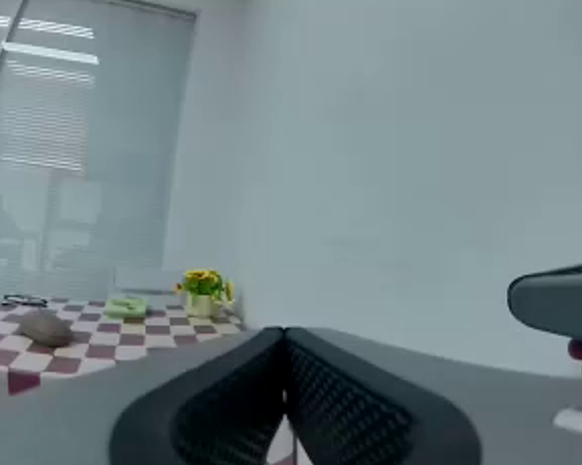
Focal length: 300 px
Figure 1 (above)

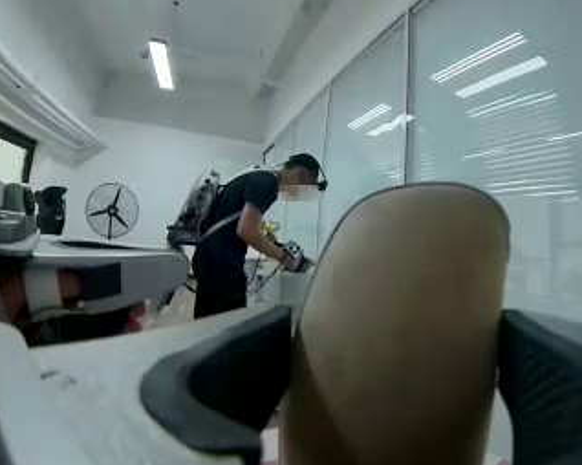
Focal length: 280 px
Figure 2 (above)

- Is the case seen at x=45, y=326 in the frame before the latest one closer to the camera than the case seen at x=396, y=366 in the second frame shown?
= no
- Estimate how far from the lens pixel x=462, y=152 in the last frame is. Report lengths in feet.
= 2.8
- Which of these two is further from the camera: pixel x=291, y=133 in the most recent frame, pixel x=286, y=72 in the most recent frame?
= pixel x=286, y=72 in the most recent frame
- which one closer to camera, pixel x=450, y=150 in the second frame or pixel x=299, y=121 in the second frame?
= pixel x=450, y=150 in the second frame
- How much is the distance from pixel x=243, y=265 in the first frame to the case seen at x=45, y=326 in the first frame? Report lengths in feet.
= 2.2
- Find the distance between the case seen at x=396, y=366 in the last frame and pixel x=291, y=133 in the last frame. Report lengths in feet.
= 11.2
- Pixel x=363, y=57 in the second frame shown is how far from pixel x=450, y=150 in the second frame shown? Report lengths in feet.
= 3.9
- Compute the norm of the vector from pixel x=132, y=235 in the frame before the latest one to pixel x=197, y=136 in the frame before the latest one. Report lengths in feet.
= 2.0
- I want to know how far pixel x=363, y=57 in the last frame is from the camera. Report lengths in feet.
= 5.4
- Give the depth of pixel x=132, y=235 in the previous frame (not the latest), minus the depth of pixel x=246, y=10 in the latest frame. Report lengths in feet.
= -3.8
